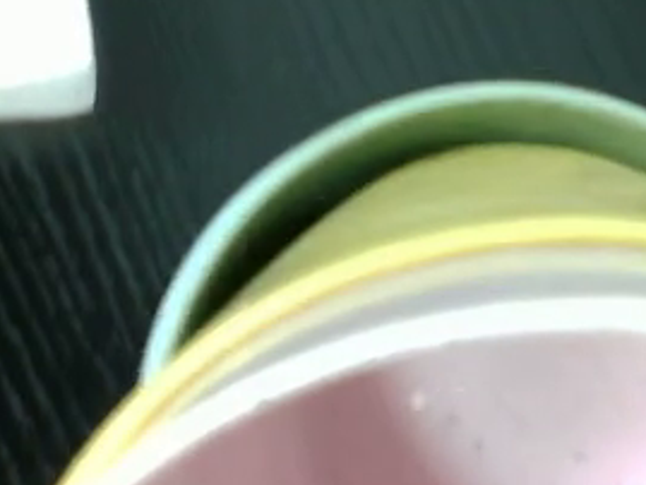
Guess how far the spot at x=200, y=106 is from the lens. A rough figure will do.
28 cm

How far apart, point to point, are the spot at x=214, y=94 and the spot at x=375, y=8? A rough figure will do.
4 cm

From the camera, how far is the spot at x=375, y=8? A rough figure will do.
29 cm

Estimate the real-world distance between the spot at x=224, y=42 and the spot at x=104, y=318. A rough figure will do.
6 cm

I want to know how far the spot at x=224, y=42 is from the camera. A rough figure will do.
28 cm

Compute the depth of the spot at x=90, y=284 in camera coordinates. A rough figure will do.
27 cm

